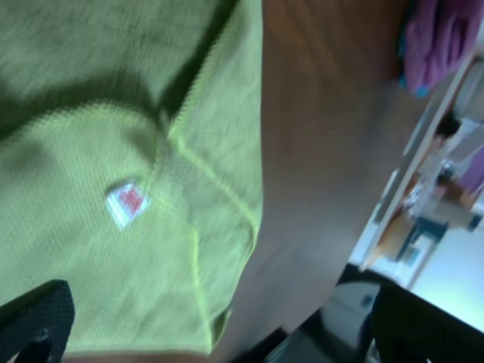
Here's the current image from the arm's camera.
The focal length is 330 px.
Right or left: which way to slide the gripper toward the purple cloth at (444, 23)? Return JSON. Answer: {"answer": "right"}
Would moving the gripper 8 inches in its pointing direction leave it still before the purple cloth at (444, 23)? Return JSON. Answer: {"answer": true}
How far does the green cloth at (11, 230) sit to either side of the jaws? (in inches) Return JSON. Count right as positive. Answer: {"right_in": -3.1}
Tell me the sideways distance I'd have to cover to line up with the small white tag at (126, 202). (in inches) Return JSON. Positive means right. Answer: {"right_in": -1.7}
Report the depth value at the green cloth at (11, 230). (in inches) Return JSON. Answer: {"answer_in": 4.9}
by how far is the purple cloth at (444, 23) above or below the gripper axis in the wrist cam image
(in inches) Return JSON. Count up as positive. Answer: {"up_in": 2.8}
